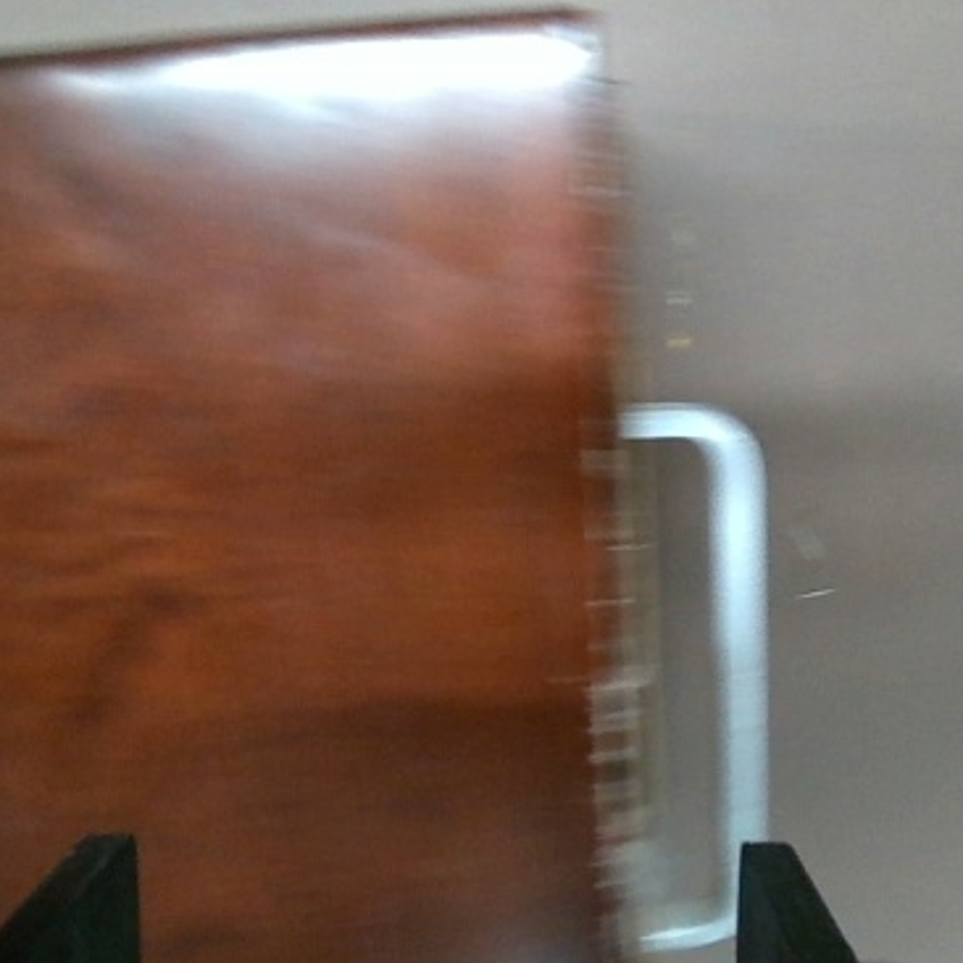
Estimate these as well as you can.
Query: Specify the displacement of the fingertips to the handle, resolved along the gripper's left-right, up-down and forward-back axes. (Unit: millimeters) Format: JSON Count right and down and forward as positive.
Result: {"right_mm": 102, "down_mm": -52, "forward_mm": 265}
